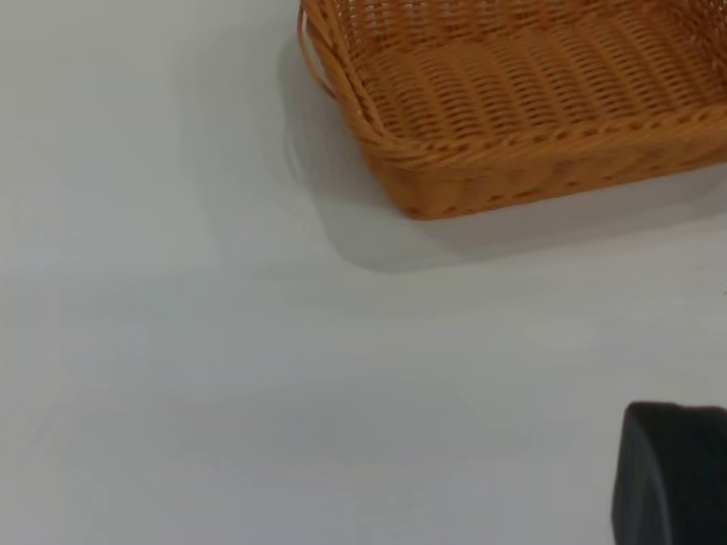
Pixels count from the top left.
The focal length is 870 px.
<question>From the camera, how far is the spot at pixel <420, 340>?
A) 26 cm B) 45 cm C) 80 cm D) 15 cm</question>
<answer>B)</answer>
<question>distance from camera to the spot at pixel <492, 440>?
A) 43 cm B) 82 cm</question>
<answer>A)</answer>
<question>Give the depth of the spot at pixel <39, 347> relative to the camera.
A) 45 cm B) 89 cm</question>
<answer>A)</answer>
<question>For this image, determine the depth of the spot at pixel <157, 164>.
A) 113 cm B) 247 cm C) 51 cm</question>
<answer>C)</answer>
